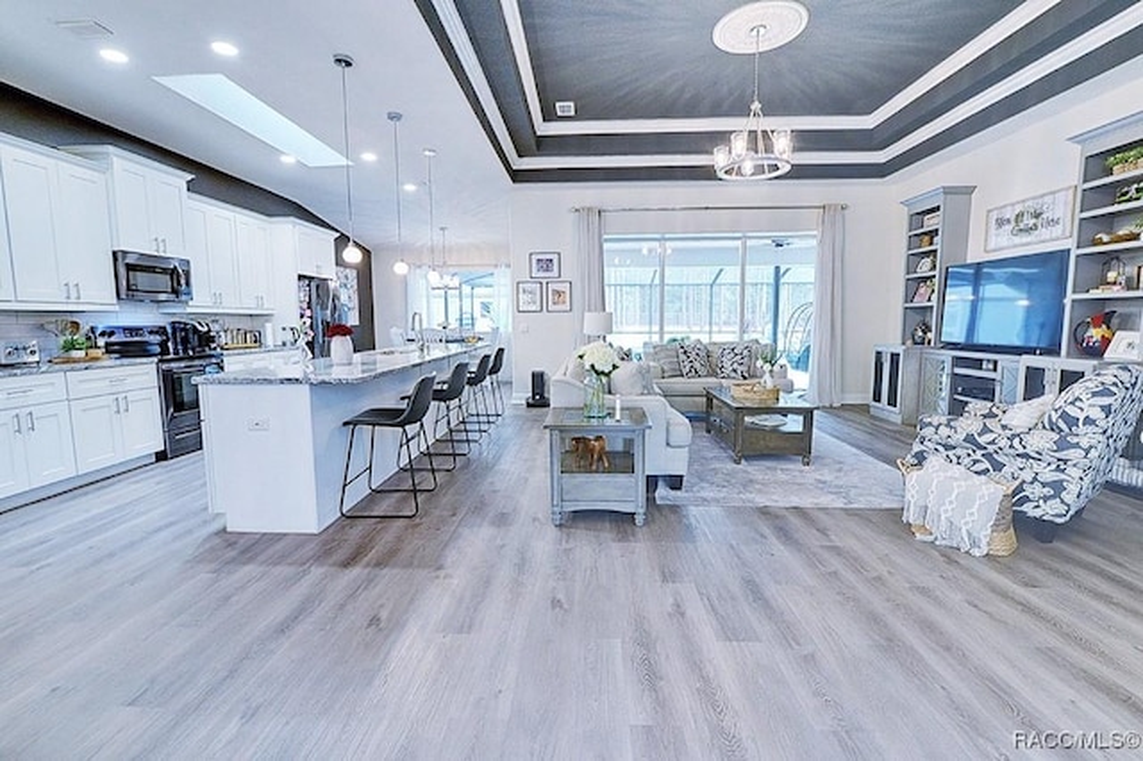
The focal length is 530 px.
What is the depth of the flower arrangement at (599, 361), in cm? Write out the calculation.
Edge pixels: (582, 346), (610, 375)
Physical size ~ 25.0 cm
Apparent size = sqrt((610 - 582)**2 + (375 - 346)**2) = 40 px
Distance = focal length * physical size / apparent size = 530 * 25.0 / 40 = 331.2 cm
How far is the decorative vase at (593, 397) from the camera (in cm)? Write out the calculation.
Edge pixels: (595, 371), (595, 419)
Physical size ~ 30.0 cm
Apparent size = 419 - 371 = 48 px
Distance = focal length * physical size / apparent size = 530 * 30.0 / 48 = 331.2 cm
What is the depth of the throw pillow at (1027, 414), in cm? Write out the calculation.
Edge pixels: (1000, 419), (1052, 404)
Physical size ~ 31.5 cm
Apparent size = sqrt((1052 - 1000)**2 + (419 - 404)**2) = 54 px
Distance = focal length * physical size / apparent size = 530 * 31.5 / 54 = 309.2 cm
